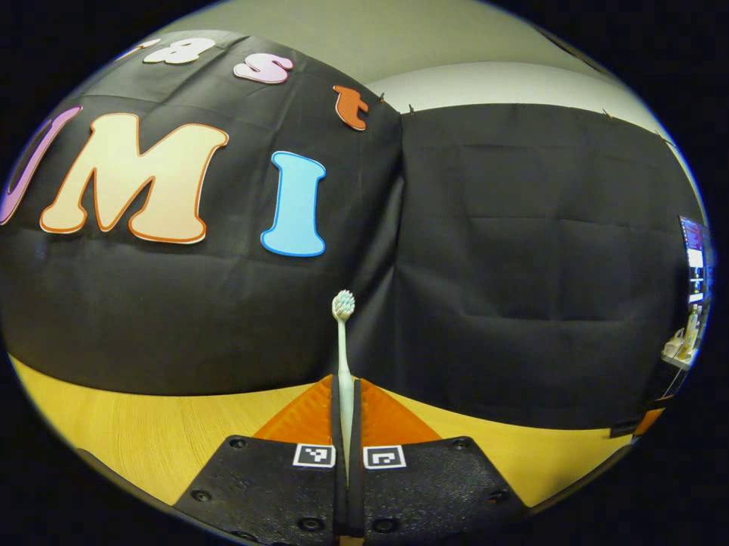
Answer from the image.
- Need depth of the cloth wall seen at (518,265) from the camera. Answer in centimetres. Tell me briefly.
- Close to 64.1 centimetres.
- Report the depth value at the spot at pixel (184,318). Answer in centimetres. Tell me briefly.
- Around 34.5 centimetres.
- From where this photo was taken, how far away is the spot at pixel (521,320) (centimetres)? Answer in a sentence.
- That's 61.9 centimetres.
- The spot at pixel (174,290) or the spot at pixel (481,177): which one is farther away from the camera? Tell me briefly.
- the spot at pixel (481,177)
